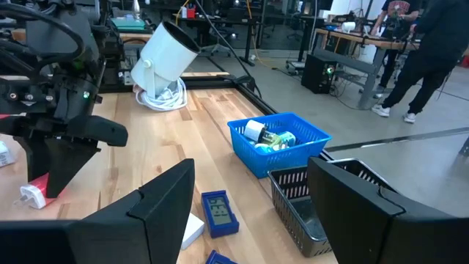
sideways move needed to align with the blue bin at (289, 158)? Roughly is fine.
8 centimetres right
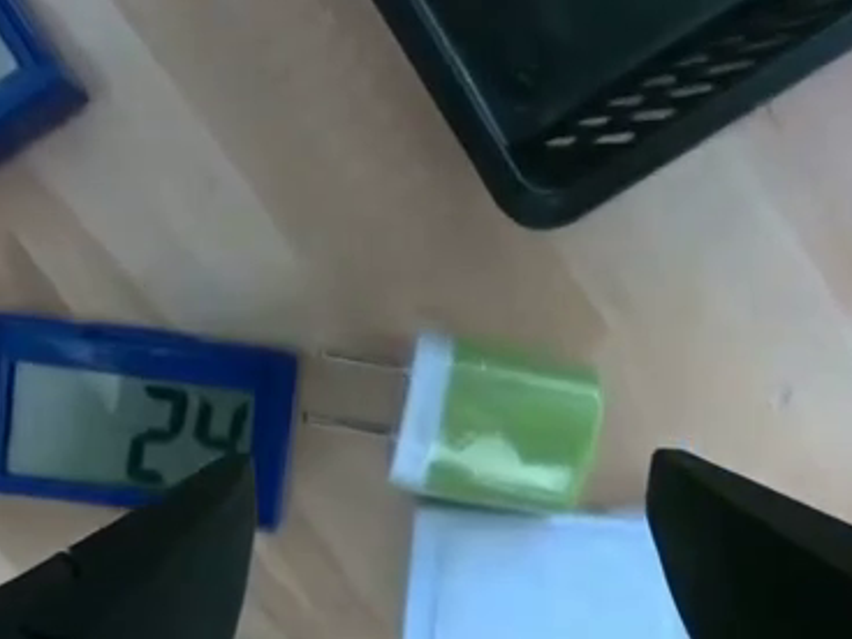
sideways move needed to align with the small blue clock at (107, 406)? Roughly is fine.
7 centimetres left
